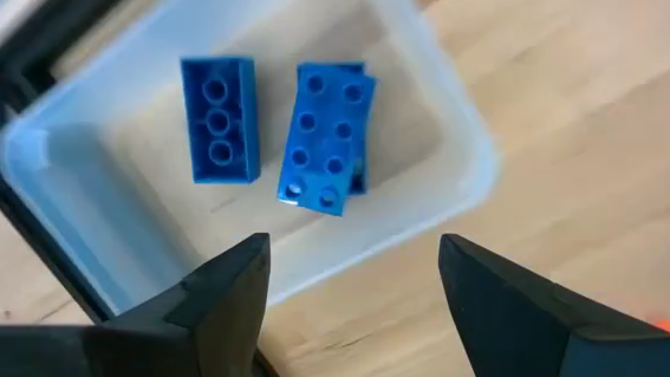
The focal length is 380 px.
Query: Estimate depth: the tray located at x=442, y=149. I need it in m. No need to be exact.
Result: Roughly 0.21 m.
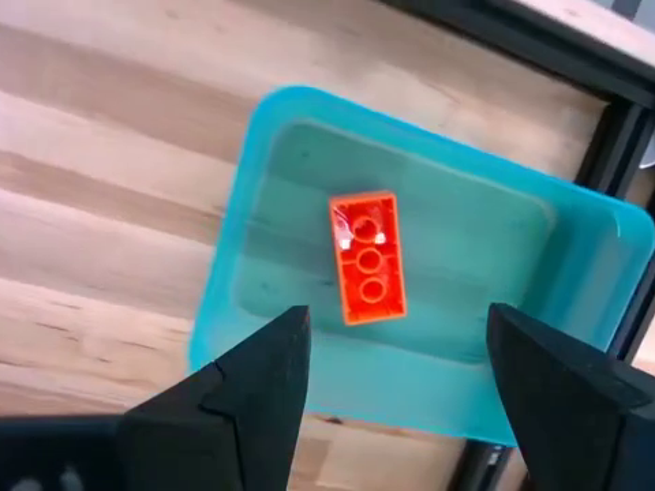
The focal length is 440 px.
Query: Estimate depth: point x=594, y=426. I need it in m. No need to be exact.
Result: Roughly 0.06 m.
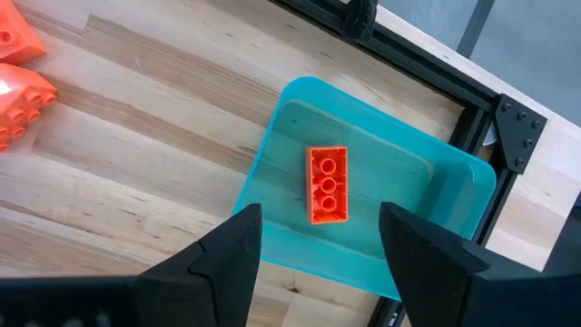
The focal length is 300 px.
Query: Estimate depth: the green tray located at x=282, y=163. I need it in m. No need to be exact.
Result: Roughly 0.26 m.
